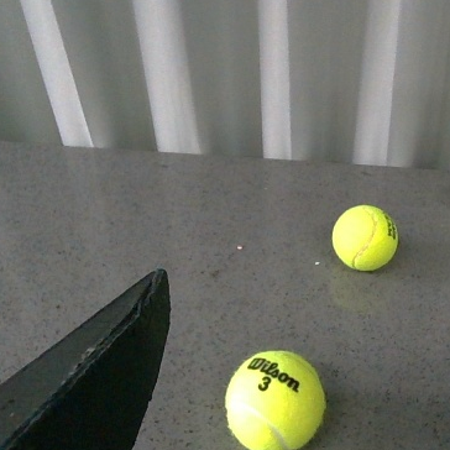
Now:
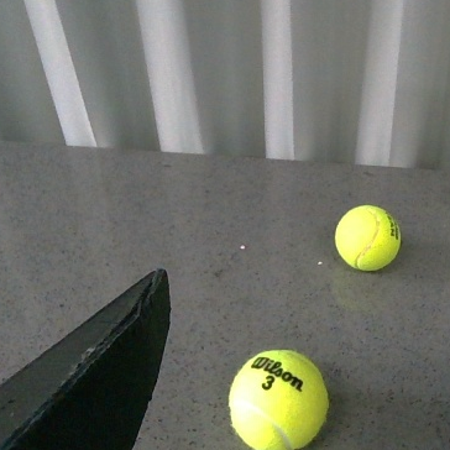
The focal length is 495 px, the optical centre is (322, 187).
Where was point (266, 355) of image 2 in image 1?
[262, 356]
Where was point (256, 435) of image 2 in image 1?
[252, 436]
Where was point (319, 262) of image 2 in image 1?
[316, 262]
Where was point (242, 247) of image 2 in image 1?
[239, 248]
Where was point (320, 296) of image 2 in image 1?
[317, 296]
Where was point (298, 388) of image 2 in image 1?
[295, 389]
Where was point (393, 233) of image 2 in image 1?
[391, 232]
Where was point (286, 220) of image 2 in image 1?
[283, 220]
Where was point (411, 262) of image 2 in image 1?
[408, 262]
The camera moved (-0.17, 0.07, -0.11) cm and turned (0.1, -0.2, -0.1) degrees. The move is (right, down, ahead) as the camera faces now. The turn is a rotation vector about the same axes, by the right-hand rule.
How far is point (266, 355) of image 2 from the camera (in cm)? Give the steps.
In image 1: (262, 356)
Lens distortion: small
Without the rotation = (262, 356) rotated by (-0.1, 0.2, 0.1) degrees = (263, 357)
Parallax in x = 263 - 266 = -3 px, too small to triangulate
Estimated depth ≈ 34.4 cm
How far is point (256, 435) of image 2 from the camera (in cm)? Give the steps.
In image 1: (252, 436)
Lens distortion: small
Without the rotation = (252, 436) rotated by (-0.1, 0.2, 0.1) degrees = (253, 437)
Parallax in x = 253 - 256 = -3 px, too small to triangulate
Estimated depth ≈ 31.7 cm
